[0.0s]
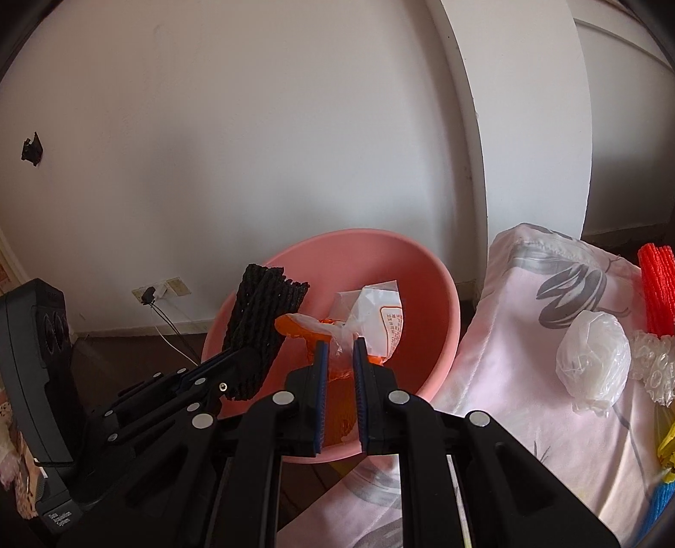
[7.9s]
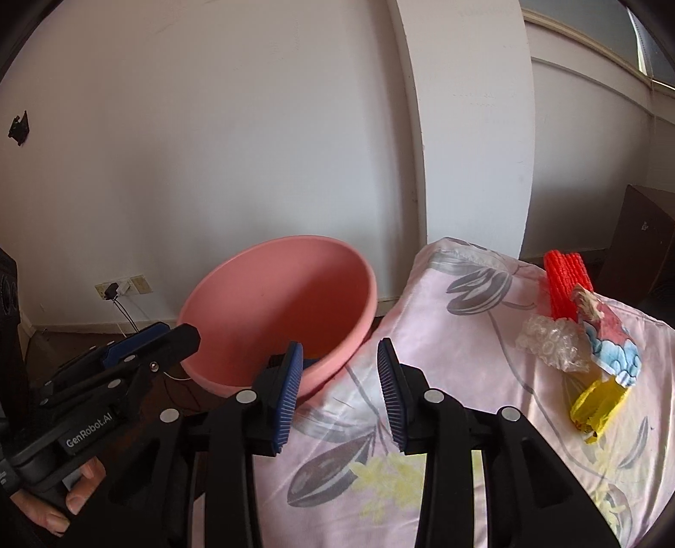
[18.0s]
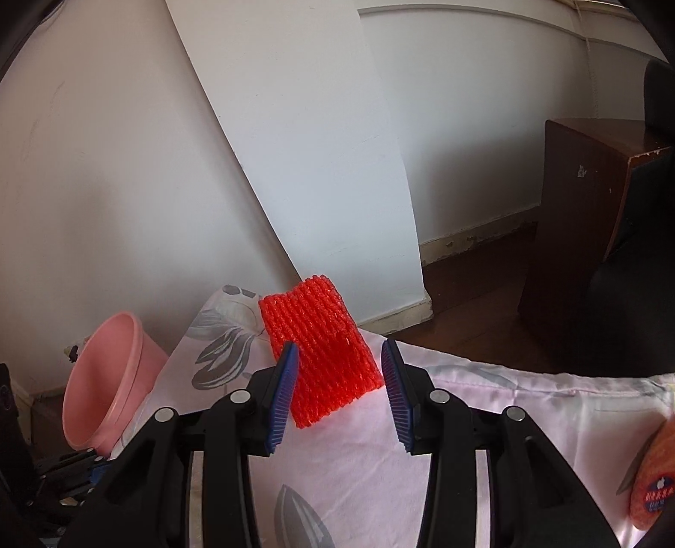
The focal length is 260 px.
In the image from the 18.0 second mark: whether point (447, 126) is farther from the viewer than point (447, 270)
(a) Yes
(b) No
b
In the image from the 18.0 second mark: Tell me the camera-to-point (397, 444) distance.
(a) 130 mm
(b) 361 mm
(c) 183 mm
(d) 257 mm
a
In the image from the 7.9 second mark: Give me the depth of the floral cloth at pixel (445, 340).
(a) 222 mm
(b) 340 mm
a
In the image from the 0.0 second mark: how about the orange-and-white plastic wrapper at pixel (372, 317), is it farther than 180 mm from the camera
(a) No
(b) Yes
a
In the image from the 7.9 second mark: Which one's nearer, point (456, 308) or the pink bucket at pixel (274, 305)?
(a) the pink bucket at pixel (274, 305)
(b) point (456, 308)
b
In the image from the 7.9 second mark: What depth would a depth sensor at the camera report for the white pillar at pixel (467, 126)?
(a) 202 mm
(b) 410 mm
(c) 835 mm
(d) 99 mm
b
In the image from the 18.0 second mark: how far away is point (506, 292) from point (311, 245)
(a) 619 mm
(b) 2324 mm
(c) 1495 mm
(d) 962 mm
a
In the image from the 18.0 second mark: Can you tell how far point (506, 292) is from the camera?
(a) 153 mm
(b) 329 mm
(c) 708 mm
c
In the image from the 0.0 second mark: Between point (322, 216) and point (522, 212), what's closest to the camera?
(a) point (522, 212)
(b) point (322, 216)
a
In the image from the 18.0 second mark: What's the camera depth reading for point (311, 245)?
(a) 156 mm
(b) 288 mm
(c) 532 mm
c
